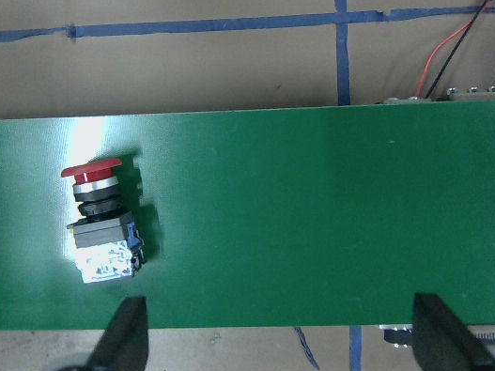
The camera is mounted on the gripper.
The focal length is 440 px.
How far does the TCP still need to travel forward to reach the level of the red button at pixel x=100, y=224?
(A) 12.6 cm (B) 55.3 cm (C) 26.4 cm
A

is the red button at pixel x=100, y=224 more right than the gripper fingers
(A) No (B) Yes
A

